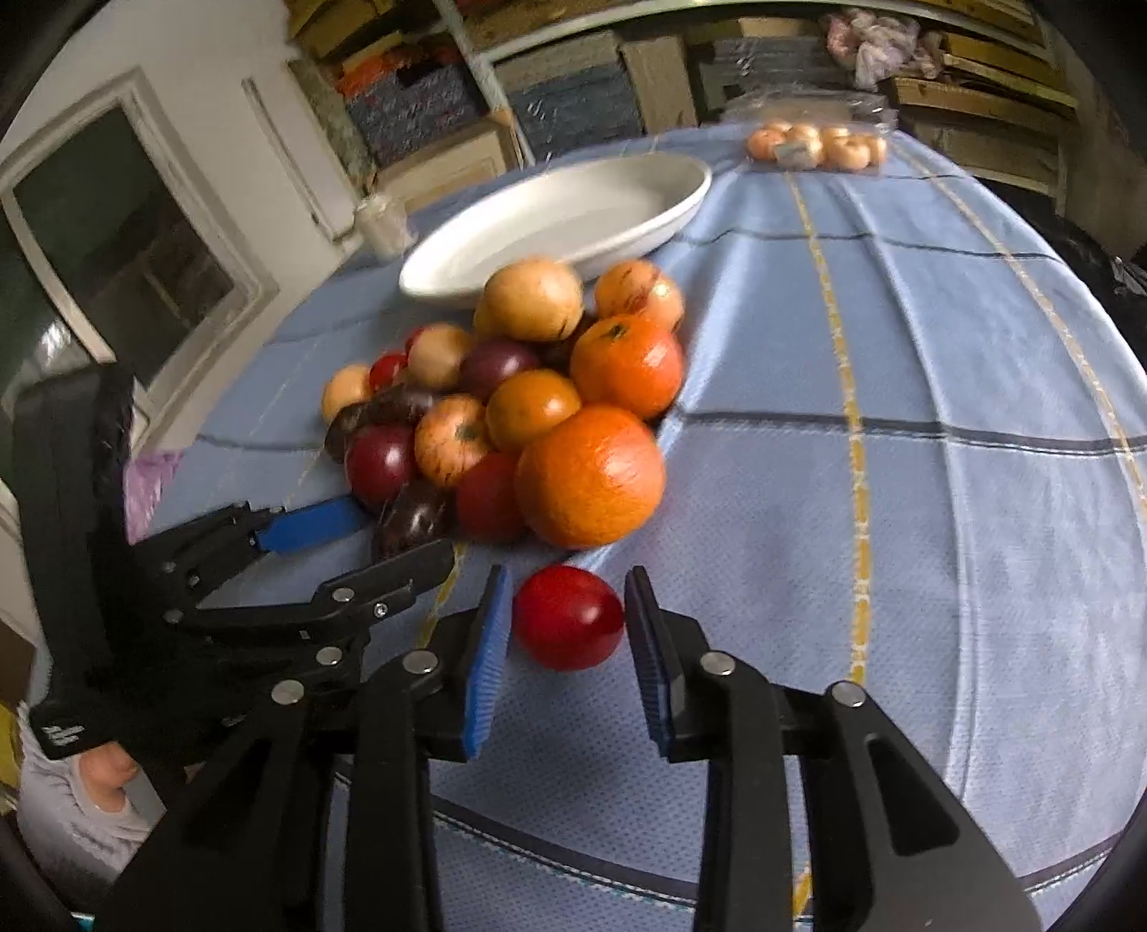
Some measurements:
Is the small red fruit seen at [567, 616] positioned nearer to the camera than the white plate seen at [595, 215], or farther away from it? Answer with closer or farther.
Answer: Closer.
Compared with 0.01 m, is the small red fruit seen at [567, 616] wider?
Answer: Yes.
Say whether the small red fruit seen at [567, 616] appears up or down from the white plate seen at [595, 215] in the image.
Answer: Down.
